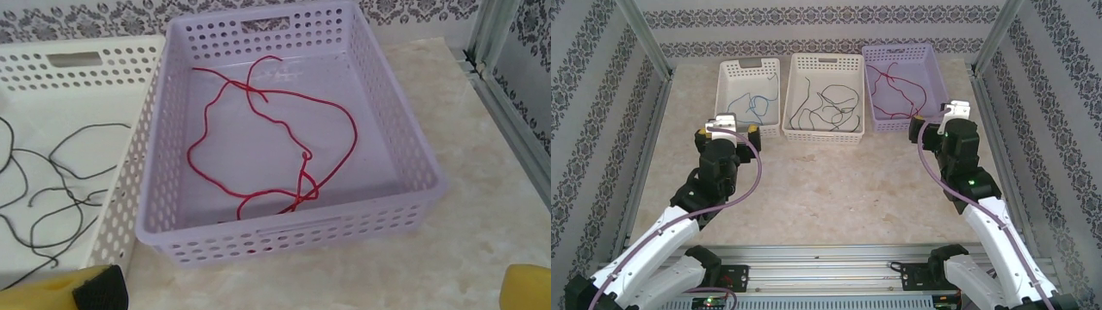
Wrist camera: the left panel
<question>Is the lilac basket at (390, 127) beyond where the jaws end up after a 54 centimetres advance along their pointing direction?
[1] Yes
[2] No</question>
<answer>2</answer>
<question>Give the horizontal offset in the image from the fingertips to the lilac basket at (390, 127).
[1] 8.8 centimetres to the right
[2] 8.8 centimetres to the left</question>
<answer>1</answer>
